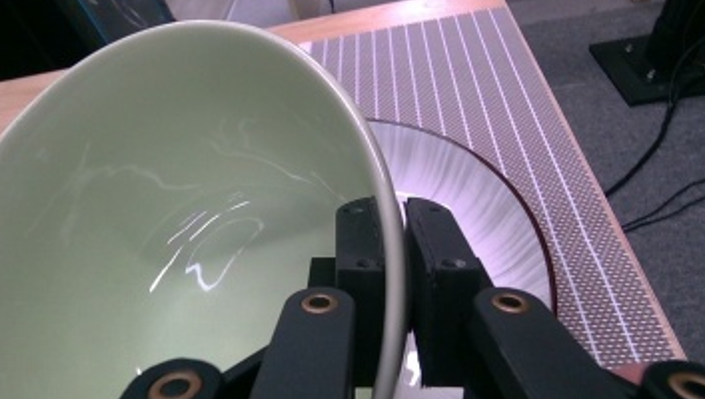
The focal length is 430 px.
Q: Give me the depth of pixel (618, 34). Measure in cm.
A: around 135.1 centimeters
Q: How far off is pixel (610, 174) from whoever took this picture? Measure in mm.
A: around 1007 millimeters
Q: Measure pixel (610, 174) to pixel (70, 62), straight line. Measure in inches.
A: around 60.4 inches
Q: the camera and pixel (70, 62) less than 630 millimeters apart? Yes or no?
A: no
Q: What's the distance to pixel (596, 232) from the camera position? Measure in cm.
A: around 18.9 centimeters
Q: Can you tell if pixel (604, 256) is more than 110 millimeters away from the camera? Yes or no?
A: yes
